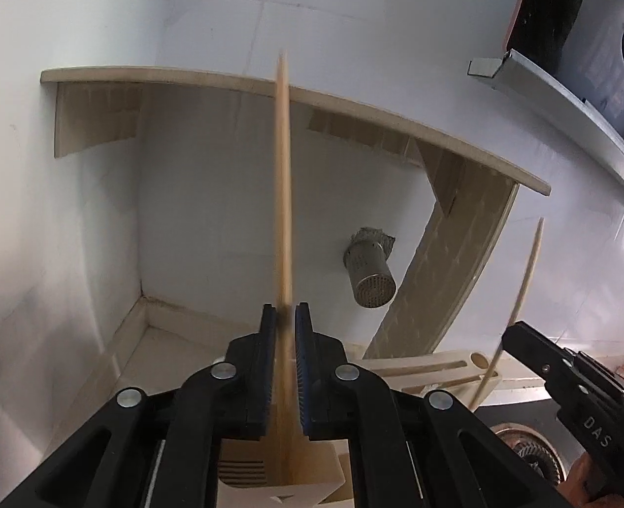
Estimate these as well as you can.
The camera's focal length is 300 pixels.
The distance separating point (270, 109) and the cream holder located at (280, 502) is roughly 0.279 metres.
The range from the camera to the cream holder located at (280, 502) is 0.110 metres.
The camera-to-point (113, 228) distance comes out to 0.237 metres.
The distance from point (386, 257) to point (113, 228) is 0.274 metres.
